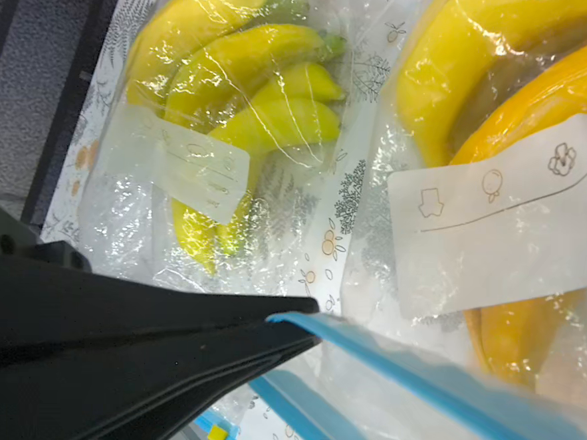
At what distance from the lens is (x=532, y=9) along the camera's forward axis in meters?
0.161

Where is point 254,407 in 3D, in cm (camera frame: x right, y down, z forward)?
(-2.4, 12.6, 34.1)

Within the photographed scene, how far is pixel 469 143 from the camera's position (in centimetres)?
17.6

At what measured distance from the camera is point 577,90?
0.146 metres

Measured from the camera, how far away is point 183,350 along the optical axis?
11.5 centimetres

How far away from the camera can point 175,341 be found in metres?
0.115

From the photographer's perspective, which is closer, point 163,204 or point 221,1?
point 221,1

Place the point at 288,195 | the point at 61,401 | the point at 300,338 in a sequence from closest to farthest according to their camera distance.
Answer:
1. the point at 61,401
2. the point at 300,338
3. the point at 288,195

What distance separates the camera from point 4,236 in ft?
0.409

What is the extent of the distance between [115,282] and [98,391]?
0.021 m

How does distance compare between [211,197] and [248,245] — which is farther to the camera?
[248,245]

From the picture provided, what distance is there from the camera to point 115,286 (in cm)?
11.3

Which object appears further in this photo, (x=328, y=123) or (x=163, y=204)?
(x=163, y=204)

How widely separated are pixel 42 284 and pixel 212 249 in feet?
0.835

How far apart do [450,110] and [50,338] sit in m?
0.164

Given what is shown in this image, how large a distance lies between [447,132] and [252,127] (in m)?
0.164

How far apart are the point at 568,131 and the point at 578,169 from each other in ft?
0.040

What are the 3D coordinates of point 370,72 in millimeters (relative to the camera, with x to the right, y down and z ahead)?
(57, -98, 313)

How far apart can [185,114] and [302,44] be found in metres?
0.097

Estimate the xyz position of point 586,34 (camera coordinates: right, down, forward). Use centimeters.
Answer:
(11.8, -7.1, 15.6)

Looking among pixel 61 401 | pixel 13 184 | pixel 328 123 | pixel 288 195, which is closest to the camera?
pixel 61 401

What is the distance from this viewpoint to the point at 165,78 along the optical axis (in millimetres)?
359

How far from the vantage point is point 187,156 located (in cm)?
34.2
